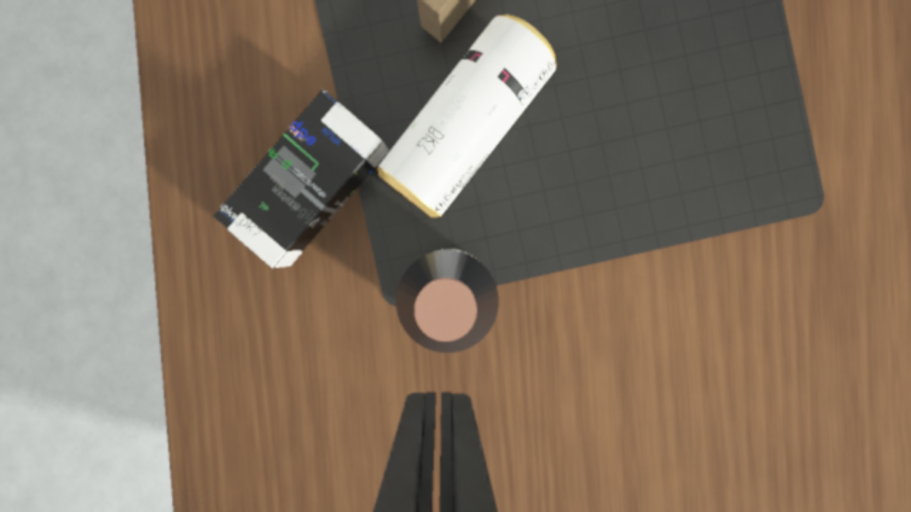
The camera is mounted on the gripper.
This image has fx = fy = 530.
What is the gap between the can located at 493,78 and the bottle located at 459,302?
2 centimeters.

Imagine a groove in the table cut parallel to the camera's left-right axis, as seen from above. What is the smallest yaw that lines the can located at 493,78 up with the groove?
52 degrees.

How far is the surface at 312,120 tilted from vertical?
90 degrees.

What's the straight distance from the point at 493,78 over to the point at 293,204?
15 centimeters.

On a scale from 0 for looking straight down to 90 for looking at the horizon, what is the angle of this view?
1 degree.

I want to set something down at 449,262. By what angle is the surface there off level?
59 degrees.

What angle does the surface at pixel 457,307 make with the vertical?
90 degrees.

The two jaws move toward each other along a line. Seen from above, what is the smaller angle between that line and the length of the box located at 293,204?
50 degrees.

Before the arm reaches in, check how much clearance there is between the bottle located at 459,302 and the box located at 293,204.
7 centimeters.

